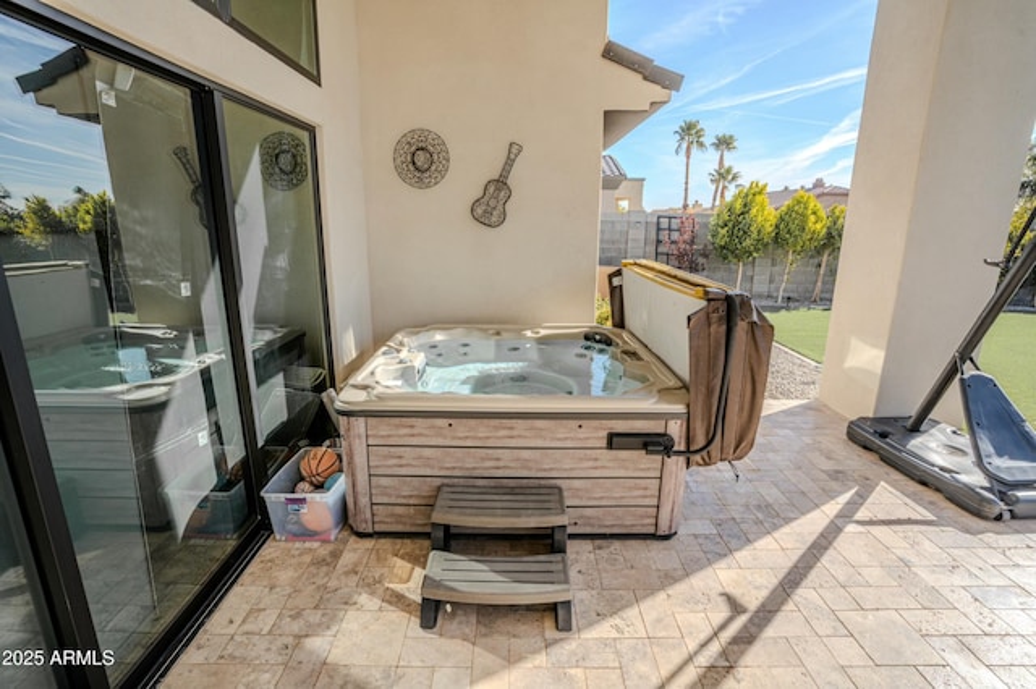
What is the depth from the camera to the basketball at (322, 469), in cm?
229.3
